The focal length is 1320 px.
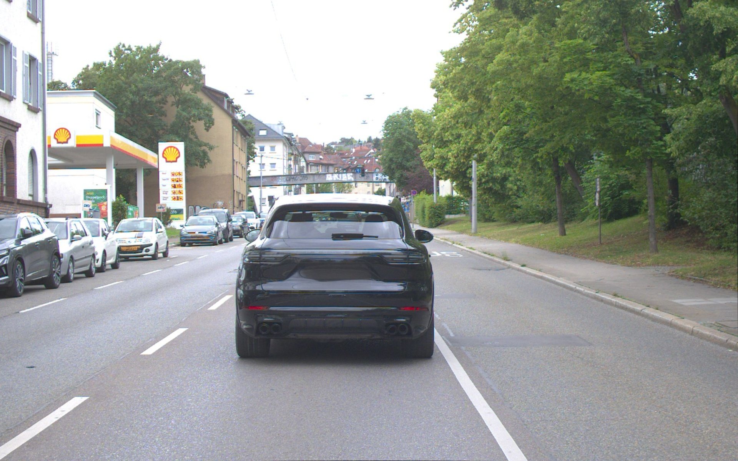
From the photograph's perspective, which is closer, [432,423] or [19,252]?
[432,423]

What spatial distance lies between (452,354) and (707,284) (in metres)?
10.6

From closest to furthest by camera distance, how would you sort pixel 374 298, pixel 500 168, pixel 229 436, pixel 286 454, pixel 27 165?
1. pixel 286 454
2. pixel 229 436
3. pixel 374 298
4. pixel 27 165
5. pixel 500 168

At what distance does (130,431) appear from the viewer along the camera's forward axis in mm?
9060

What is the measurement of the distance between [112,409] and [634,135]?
1064 inches

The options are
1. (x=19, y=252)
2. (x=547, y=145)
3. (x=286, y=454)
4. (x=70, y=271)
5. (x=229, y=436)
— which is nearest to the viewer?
(x=286, y=454)

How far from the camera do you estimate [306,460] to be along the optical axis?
805 centimetres

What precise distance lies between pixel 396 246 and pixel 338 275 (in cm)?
60

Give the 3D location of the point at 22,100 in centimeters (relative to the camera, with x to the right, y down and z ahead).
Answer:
(-1079, -391, 4132)

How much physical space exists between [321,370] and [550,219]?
50.0 m

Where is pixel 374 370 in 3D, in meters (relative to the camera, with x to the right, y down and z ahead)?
(0.08, 1.35, 12.38)

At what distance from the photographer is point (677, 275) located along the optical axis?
25.8 metres

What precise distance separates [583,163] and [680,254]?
2281 centimetres

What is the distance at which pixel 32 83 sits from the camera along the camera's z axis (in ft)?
140

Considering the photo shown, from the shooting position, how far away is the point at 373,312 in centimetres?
1210

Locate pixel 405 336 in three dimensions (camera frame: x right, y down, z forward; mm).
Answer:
(363, 1032, 12333)

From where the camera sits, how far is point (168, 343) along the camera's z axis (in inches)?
583

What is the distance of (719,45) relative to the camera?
75.2 feet

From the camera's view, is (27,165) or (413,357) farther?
(27,165)

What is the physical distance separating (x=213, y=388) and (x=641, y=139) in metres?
25.7

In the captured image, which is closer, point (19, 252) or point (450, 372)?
point (450, 372)

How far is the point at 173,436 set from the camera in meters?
8.87

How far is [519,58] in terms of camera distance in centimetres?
3487
